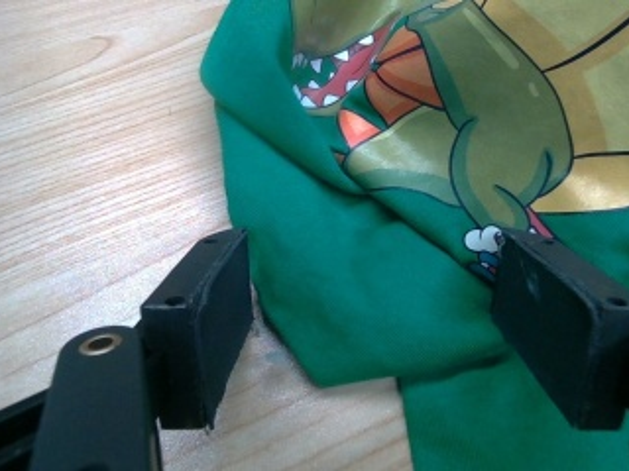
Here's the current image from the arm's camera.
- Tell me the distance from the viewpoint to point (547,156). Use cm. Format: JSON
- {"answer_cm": 9.0}
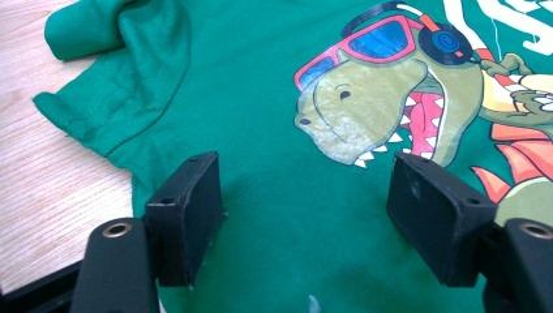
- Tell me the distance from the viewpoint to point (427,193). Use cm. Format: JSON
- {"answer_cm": 7.2}
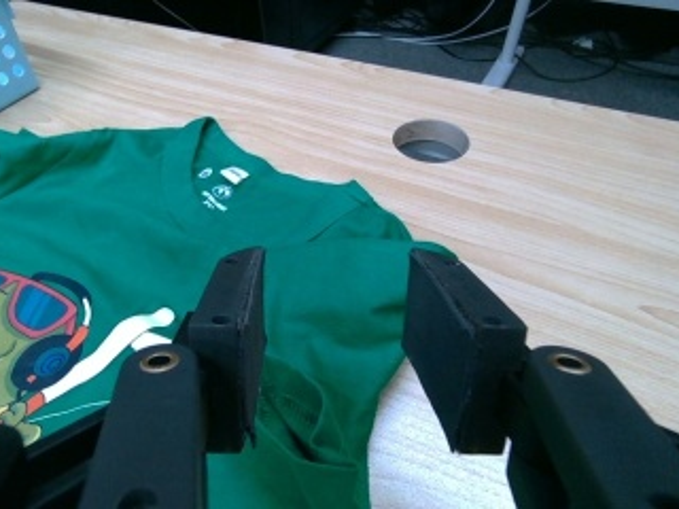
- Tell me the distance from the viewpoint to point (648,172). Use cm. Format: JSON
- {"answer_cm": 28.8}
